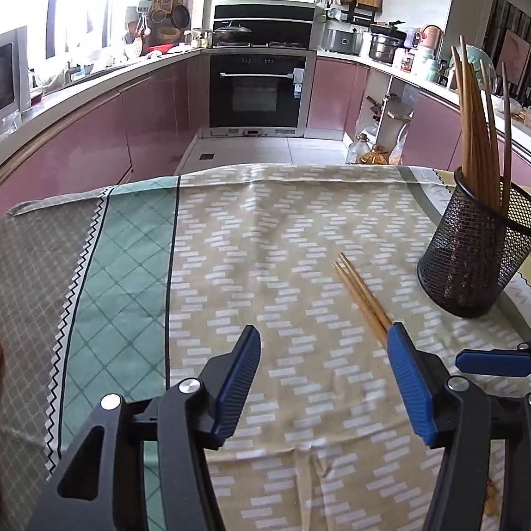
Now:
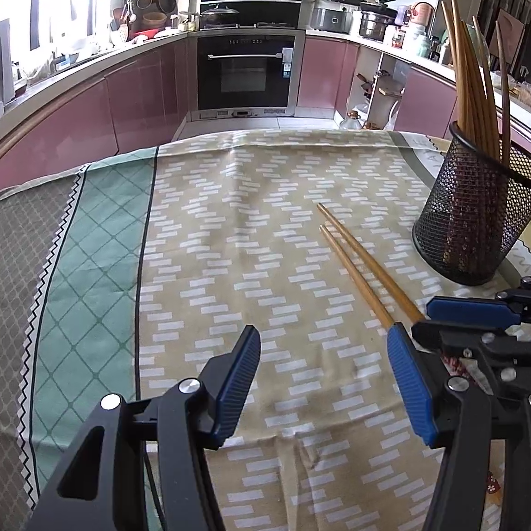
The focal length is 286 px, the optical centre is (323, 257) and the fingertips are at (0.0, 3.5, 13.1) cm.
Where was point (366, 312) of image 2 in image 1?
[373, 343]
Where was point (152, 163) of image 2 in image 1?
[175, 192]
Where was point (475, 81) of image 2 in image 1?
[480, 126]
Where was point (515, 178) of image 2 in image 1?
[512, 227]
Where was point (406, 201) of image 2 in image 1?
[412, 237]
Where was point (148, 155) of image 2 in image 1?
[171, 185]
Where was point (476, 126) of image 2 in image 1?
[479, 172]
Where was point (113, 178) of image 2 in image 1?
[136, 205]
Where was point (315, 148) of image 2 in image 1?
[328, 184]
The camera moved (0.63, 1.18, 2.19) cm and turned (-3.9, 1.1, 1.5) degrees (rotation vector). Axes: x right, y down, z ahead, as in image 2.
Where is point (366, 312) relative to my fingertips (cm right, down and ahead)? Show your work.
Match in image 1: (373, 343)
Lens distortion: small
Without the rotation = (373, 343) rotated by (3.9, -1.1, -1.5) degrees = (368, 321)
Disparity in y = 321 − 312 = 9 px, too small to triangulate
Estimated depth ≈ 17.0 cm
Right of the camera = (x − centre x) × depth ÷ focal length = (366 − 323) × 17.0 ÷ 286 = 2.6 cm
Down from the camera = (y − centre y) × depth ÷ focal length = (312 − 257) × 17.0 ÷ 286 = 3.3 cm
From the fingertips = (right, down, depth) − fingertips = (2.6, 3.3, 17.0) − (0.0, 3.5, 13.1) = (2.6, -0.2, 3.9) cm
If I closed now, would that point be between the fingertips? no
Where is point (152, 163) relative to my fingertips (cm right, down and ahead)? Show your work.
Match in image 1: (175, 192)
Lens distortion: too large to triangulate
Estimated depth ≈ 23.0 cm
Right of the camera ≈ -16.5 cm
Down from the camera ≈ -9.1 cm
From the fingertips = (right, down, depth) − fingertips = (-16.5, -9.1, 23.0) − (0.0, 3.5, 13.1) = (-16.5, -12.6, 9.9) cm
If I closed now, would that point be between the fingertips? no
